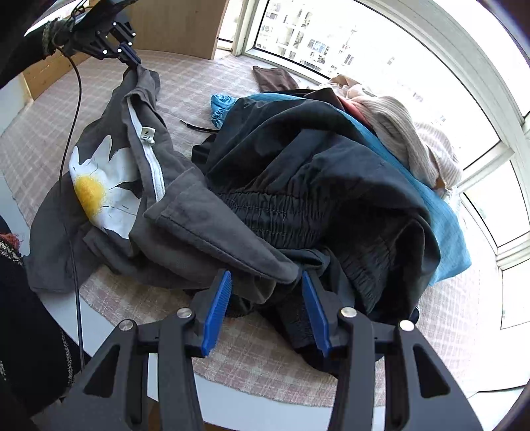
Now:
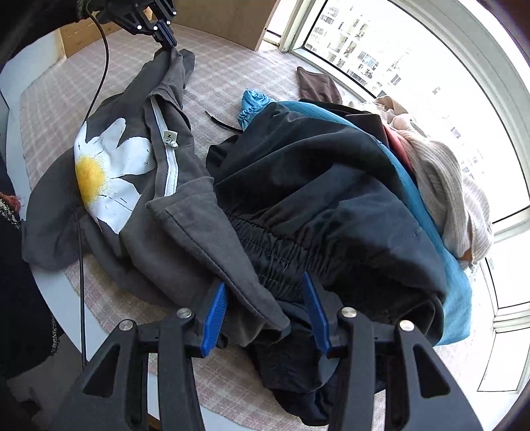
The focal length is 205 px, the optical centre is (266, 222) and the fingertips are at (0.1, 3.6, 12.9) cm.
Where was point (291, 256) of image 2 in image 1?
[286, 207]
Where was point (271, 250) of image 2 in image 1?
[269, 207]
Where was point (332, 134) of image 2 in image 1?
[295, 108]
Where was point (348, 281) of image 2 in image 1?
[340, 220]
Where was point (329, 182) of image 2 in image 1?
[301, 143]
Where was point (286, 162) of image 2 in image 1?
[264, 136]
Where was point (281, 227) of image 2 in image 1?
[273, 185]
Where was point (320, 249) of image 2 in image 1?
[308, 195]
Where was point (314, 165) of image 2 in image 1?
[286, 134]
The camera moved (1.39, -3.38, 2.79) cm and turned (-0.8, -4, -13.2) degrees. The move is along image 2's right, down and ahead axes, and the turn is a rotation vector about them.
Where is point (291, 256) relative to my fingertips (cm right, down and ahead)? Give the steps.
Match in image 1: (286, 207)
Lens distortion: small
With the camera's turn undone = (286, 207) rotated by (0.8, 4, 13.2) degrees = (304, 211)
Shift in y = 211 - 256 = -45 px
Pixels from centre = 211 - 222 = -11 px
Depth = (focal length · move down - pixels from centre · move ahead) / shift = (205 · (-3.38) - (-11) · 2.79) / (-45) = (-692.9 - (-30.69)) / (-45) = -662.21 / (-45) = 14.7 cm
Right of the camera = (x - centre x) · depth / focal length = (291 - 266) · 14.7 / 205 = 1.8 cm
Down from the camera = (y - centre y) · depth / focal length = (256 - 222) · 14.7 / 205 = 2.4 cm
Offset = (right, down, depth) - fingertips = (1.8, 2.4, 14.7) - (0.1, 3.6, 12.9) = (1.7, -1.2, 1.8) cm
Would the fingertips close on that exact spot? no
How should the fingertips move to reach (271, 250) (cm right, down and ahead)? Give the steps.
Match in image 1: (269, 207)
Lens distortion: small
With the camera's turn undone = (269, 207) rotated by (0.8, 4, 13.2) degrees = (287, 207)
Shift in y = 207 - 250 = -43 px
Pixels from centre = 207 - 222 = -15 px
Depth = (focal length · move down - pixels from centre · move ahead) / shift = (205 · (-3.38) - (-15) · 2.79) / (-43) = (-692.9 - (-41.85)) / (-43) = -651.05 / (-43) = 15.1 cm
Right of the camera = (x - centre x) · depth / focal length = (271 - 266) · 15.1 / 205 = 0.4 cm
Down from the camera = (y - centre y) · depth / focal length = (250 - 222) · 15.1 / 205 = 2.1 cm
Offset = (right, down, depth) - fingertips = (0.4, 2.1, 15.1) - (0.1, 3.6, 12.9) = (0.3, -1.5, 2.2) cm
Would the fingertips close on that exact spot? no
